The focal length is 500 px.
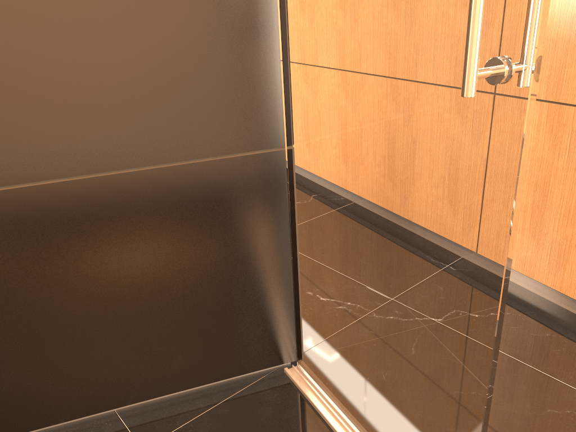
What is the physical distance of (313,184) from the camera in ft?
5.04

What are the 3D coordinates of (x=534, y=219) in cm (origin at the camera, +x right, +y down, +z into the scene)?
(113, 1, 228)

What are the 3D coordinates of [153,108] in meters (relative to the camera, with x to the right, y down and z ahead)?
(-0.40, -0.32, 1.47)

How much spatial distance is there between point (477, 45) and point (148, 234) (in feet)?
3.76

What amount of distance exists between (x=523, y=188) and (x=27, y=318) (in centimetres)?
209

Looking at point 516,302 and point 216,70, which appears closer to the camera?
point 216,70

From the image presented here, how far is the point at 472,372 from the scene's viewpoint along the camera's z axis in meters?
1.11

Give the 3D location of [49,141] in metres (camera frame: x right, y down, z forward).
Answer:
(-0.67, -0.21, 1.41)

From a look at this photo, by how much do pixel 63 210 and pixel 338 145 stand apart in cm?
84

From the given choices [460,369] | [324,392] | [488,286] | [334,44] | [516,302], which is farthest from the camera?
[516,302]

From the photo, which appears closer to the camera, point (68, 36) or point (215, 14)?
point (68, 36)

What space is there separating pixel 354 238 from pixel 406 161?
1.11 ft

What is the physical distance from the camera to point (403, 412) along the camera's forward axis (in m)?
1.39

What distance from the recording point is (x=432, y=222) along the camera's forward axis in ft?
3.62

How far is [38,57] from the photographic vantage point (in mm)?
1327

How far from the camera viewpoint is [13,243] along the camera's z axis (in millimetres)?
1481

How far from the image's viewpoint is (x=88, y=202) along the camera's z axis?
59.3 inches

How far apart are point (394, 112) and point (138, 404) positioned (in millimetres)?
1467

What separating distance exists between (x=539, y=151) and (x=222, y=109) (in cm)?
145

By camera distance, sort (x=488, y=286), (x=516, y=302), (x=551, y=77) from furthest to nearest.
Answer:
1. (x=516, y=302)
2. (x=551, y=77)
3. (x=488, y=286)

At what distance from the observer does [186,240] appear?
5.43 ft

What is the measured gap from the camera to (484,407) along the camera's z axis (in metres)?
1.10

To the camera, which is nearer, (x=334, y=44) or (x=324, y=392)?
(x=334, y=44)
